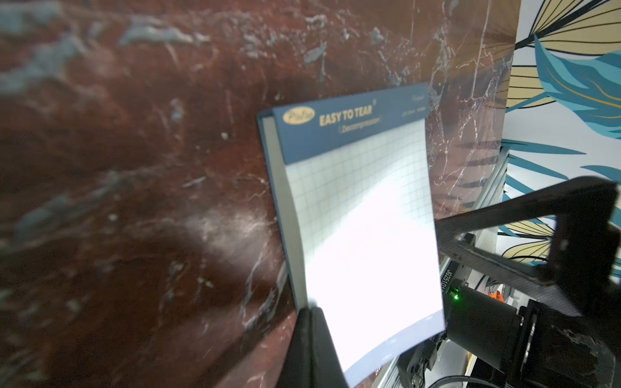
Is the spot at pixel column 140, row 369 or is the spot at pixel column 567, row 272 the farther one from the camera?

The spot at pixel column 567, row 272.

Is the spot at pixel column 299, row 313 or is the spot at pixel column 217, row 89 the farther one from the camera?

The spot at pixel column 299, row 313.

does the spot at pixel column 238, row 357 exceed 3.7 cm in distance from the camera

Yes.

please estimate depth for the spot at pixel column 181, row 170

6.1 cm.

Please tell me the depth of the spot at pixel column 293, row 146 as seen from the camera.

7.1 cm.

